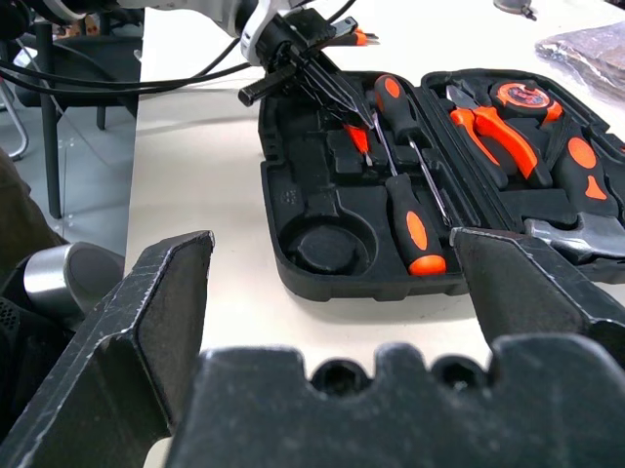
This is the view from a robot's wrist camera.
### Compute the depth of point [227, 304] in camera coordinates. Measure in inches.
8.7 inches.

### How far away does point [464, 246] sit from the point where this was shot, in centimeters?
9.6 centimeters.

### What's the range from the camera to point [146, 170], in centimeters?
30.2 centimeters.

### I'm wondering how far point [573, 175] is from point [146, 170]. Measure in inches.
12.6 inches.

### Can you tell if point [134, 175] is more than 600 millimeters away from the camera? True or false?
False.

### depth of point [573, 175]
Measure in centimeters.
27.8 centimeters.

